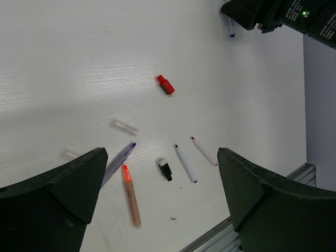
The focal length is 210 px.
how far to the red cap seen at (165,84) from the fingertips -> Distance is 19.7 centimeters.
Is my hand nearer to the pale cap seen at (125,126) or to the black cap seen at (164,168)? -> the pale cap
Suppose you drive the end effector forward by 7 centimeters. Would you still come up short of the orange pen seen at (131,196)? Write 1 for yes and 0 for no. -> 0
